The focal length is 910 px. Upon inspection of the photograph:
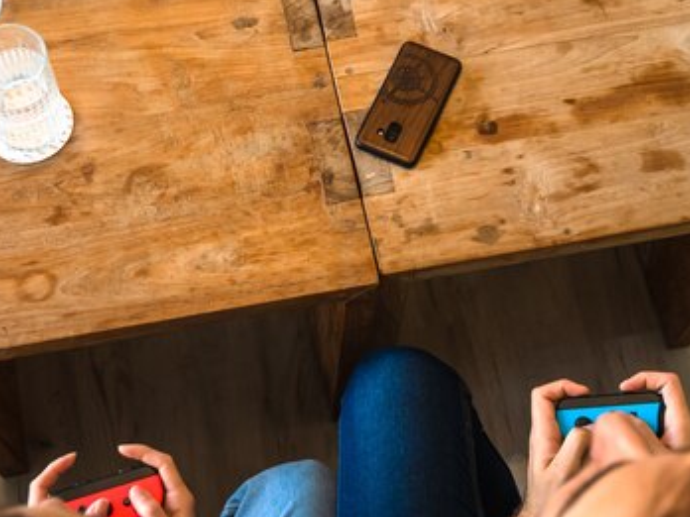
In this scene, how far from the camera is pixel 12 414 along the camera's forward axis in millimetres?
1367

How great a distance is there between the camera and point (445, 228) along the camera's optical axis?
109 centimetres

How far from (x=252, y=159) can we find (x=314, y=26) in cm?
21

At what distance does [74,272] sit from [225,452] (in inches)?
20.5

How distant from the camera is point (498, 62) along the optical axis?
1.18m

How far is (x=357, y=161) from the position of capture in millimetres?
1116

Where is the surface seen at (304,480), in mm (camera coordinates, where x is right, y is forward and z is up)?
(-50, 1111, -273)

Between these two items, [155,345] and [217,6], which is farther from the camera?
[155,345]

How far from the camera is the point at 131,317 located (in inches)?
40.0

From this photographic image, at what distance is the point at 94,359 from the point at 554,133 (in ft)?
2.69

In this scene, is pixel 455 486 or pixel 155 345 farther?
pixel 155 345

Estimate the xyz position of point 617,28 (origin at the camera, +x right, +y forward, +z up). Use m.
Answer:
(0.34, 1.20, 0.29)

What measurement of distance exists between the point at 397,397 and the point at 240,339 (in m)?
0.48

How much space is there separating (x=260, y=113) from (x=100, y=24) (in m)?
0.24

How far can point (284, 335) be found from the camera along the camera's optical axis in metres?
1.53

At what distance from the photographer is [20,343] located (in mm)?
998

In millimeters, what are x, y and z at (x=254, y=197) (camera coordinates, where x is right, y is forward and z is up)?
(-107, 1080, 72)

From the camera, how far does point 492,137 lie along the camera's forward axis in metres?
1.13

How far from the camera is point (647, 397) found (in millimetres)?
999

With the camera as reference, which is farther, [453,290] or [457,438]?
[453,290]

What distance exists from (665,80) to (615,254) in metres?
0.51
